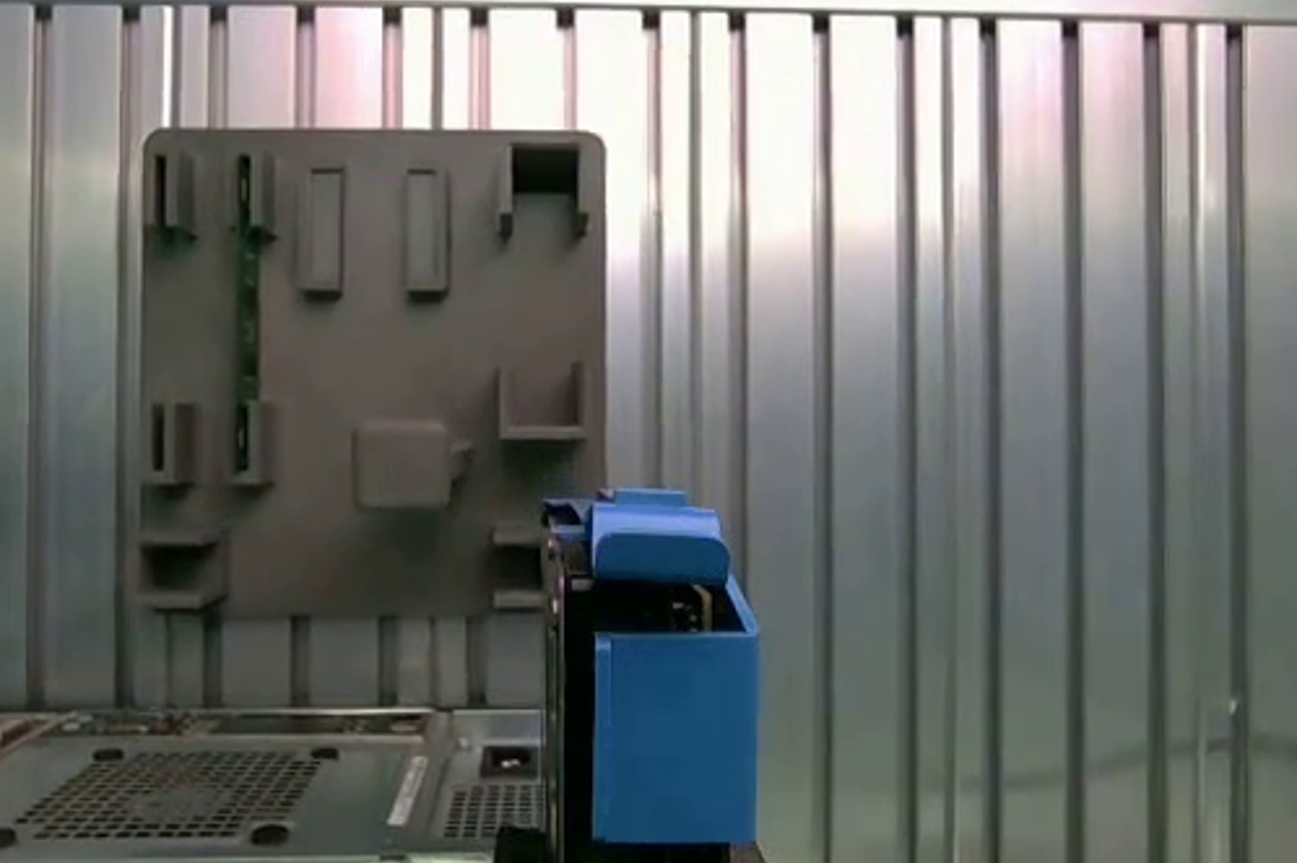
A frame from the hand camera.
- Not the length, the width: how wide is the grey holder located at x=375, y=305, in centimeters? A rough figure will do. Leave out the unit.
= 20
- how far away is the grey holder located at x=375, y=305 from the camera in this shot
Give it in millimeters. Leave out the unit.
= 457
